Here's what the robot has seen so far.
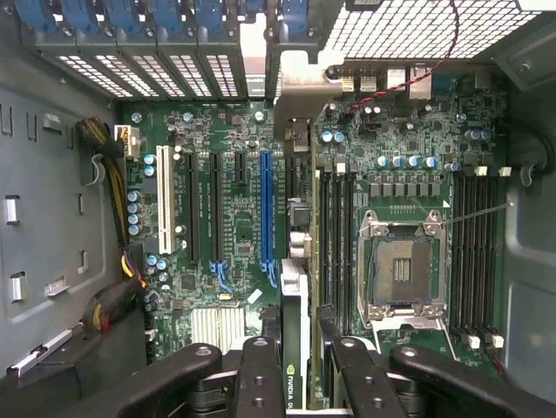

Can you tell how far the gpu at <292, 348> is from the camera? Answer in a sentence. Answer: The gpu at <292, 348> appears at a camera distance of 5.3 in.
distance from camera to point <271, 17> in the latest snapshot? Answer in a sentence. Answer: The distance from the camera to point <271, 17> in the latest snapshot is 6.8 in.
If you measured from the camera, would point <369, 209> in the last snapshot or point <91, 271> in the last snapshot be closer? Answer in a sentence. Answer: When point <369, 209> in the last snapshot and point <91, 271> in the last snapshot are compared by distance to the camera, the closer is point <91, 271> in the last snapshot.
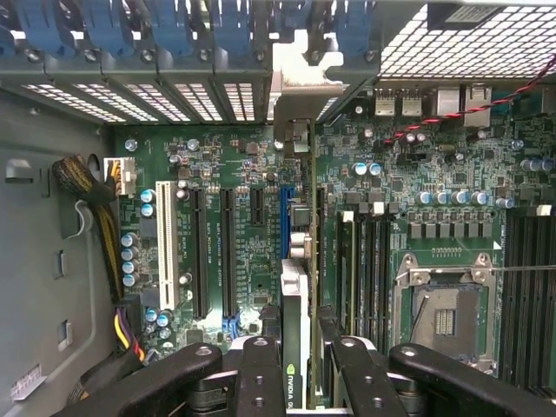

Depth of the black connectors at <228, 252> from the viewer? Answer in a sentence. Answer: In this image, the depth of the black connectors at <228, 252> is roughly 9.3 in.
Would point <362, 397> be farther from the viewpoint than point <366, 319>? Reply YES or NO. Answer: NO
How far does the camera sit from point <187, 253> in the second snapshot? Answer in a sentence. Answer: Along the camera's viewing axis, point <187, 253> in the second snapshot is 9.4 in out.
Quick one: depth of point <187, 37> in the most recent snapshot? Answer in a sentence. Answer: The distance between the camera and point <187, 37> in the most recent snapshot comes out to 4.5 in.
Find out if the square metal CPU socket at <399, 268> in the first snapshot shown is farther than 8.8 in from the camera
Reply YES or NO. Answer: YES
